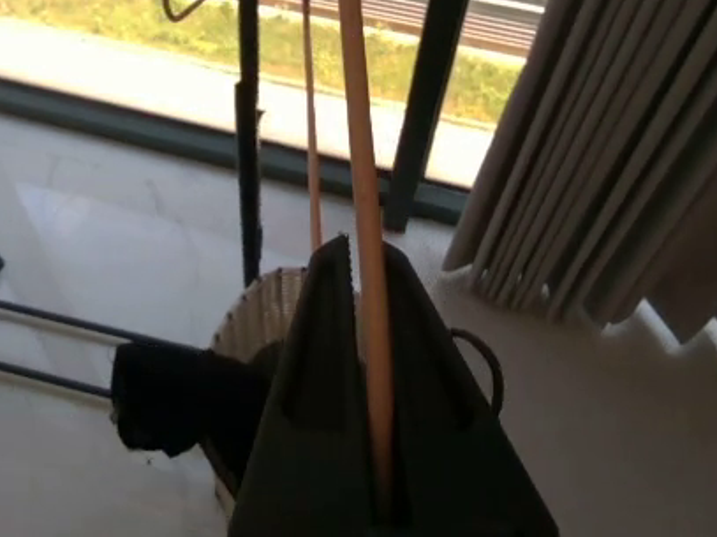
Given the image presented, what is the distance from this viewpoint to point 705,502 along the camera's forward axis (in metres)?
1.270

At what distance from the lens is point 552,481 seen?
1230 millimetres

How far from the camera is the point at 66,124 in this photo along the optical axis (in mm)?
1459

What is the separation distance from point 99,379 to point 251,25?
86.1 centimetres

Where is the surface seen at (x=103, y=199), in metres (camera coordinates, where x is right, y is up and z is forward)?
(-0.642, 0.173, 1.377)

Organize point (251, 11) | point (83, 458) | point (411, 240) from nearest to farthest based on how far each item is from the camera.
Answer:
point (251, 11)
point (83, 458)
point (411, 240)

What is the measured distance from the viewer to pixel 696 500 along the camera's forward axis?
1.269 metres

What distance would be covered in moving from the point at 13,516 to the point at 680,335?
5.059 feet

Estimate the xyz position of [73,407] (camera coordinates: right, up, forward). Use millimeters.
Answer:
(-598, -292, 1141)

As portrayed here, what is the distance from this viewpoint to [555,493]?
1.214 meters

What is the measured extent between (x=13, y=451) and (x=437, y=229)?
1119 millimetres

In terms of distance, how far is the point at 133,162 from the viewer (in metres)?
1.434

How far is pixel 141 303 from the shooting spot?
126.3 centimetres

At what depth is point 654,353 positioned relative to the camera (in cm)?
143.5

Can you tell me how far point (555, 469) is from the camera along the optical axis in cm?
124.5

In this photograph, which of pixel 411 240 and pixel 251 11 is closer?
pixel 251 11

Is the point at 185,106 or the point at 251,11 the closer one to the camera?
the point at 251,11

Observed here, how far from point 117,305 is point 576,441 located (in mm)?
1068

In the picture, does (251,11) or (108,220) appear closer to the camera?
(251,11)

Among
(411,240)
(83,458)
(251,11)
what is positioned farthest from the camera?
(411,240)

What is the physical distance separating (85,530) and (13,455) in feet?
0.726

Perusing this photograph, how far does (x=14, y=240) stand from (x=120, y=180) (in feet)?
0.956

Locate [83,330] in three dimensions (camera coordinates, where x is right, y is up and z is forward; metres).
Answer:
(-0.615, -0.138, 1.222)
